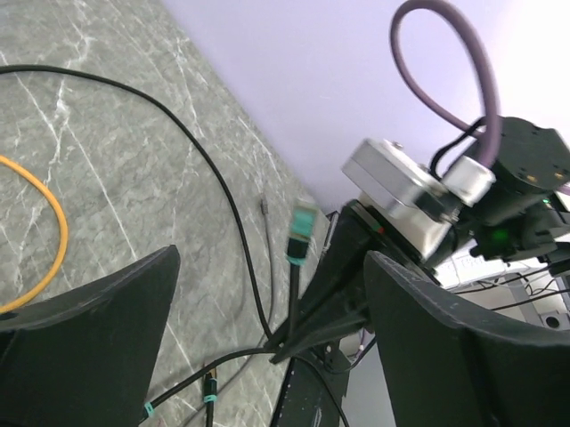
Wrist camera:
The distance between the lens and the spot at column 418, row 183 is 171 millimeters.
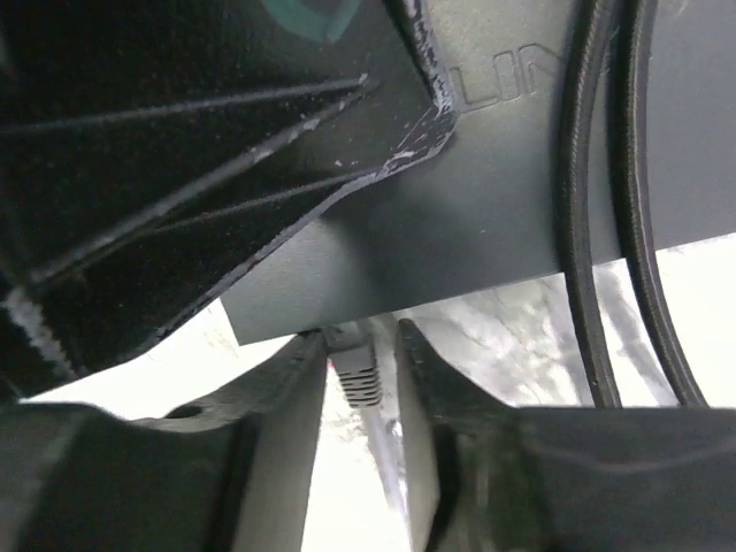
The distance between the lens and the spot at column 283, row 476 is 80 millimeters.
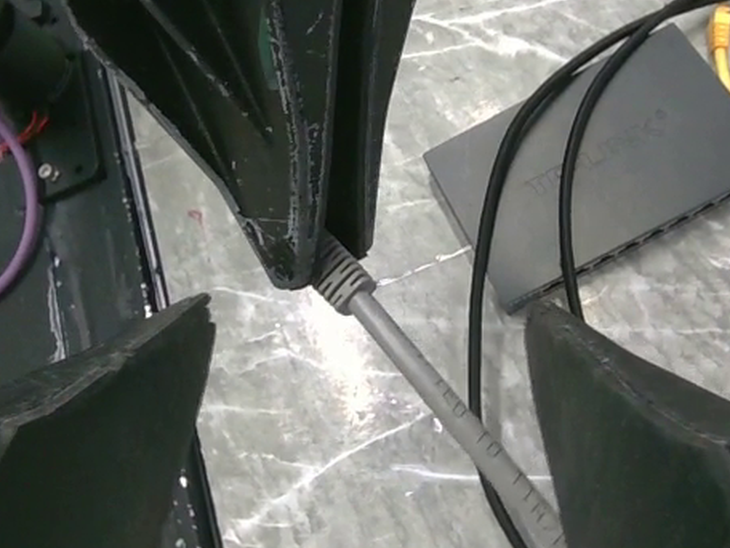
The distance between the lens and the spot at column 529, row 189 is 334 millimeters.
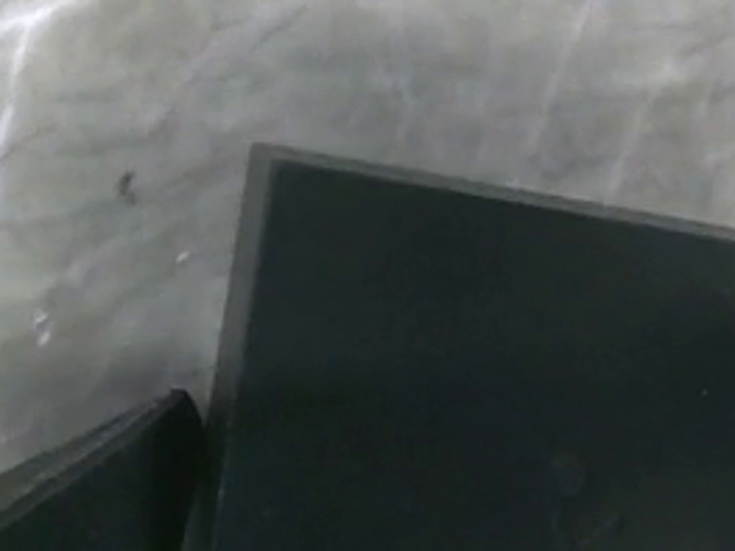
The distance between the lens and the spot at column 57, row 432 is 157 millimeters.
